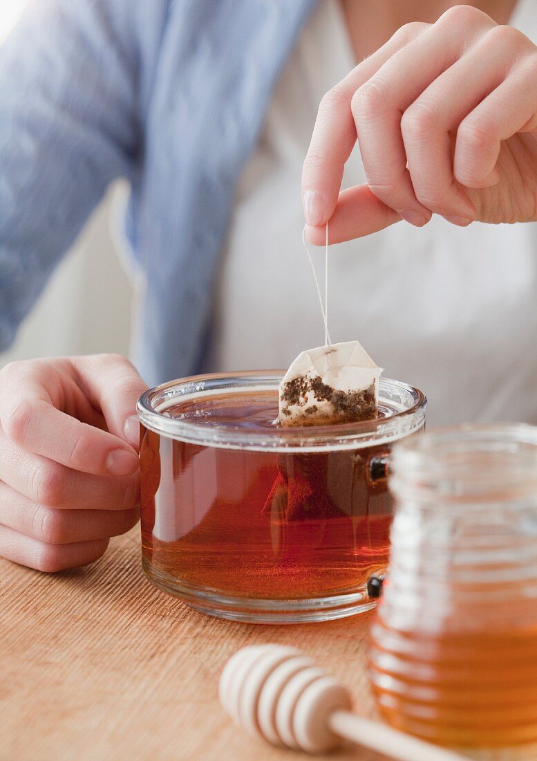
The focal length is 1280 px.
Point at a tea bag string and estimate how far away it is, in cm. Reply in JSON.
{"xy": [317, 286], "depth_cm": 58.2}
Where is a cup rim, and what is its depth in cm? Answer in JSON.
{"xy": [278, 434], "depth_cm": 49.5}
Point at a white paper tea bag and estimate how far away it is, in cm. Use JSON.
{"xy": [330, 387], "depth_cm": 54.0}
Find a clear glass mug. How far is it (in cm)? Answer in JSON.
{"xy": [265, 502], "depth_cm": 50.2}
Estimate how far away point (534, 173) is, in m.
0.679
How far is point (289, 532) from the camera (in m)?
0.502
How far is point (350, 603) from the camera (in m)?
0.516
